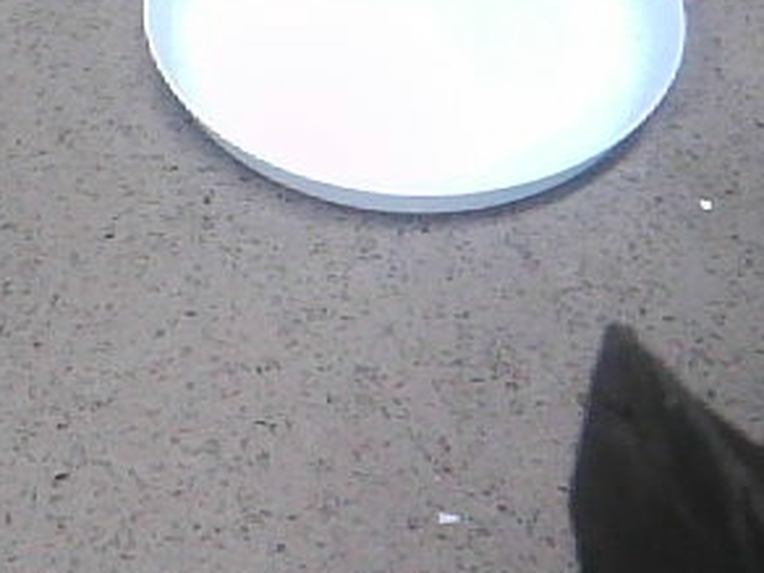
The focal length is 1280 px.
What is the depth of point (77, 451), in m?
0.343
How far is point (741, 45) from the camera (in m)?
0.439
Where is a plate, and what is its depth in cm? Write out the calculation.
Pixel: (406, 24)
Endpoints: (145, 26), (684, 26)
Apparent size = 684 - 145 = 539 px
True size: about 17.9 cm
Distance from the camera = focal length * true size / apparent size = 1280 * 17.9 / 539 = 42.5 cm
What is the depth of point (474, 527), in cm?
32.3
